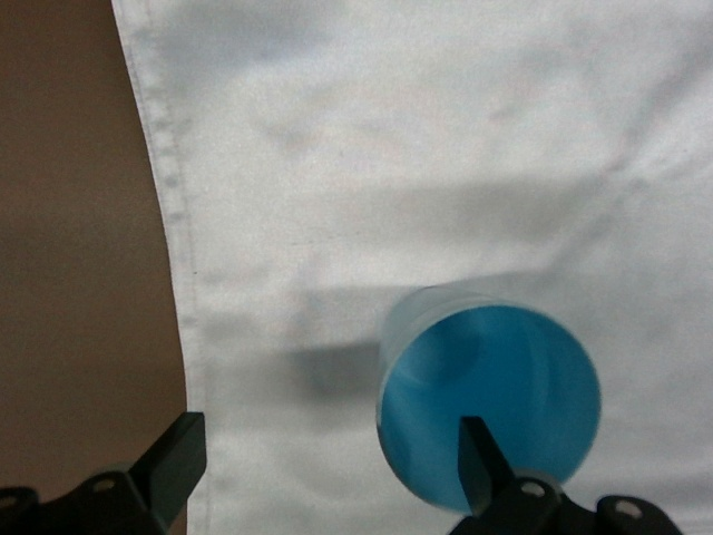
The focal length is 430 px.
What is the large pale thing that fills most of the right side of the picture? It is a piece of whitish cloth with a stitched hem.
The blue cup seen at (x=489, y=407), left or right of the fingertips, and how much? right 7.1 cm
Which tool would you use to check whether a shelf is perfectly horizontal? A spirit level
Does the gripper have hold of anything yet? Not clearly; one finger overlaps the blue cup
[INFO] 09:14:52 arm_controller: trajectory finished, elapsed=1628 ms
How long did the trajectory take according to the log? 1628 ms
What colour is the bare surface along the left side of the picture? The surface on the left is brown.
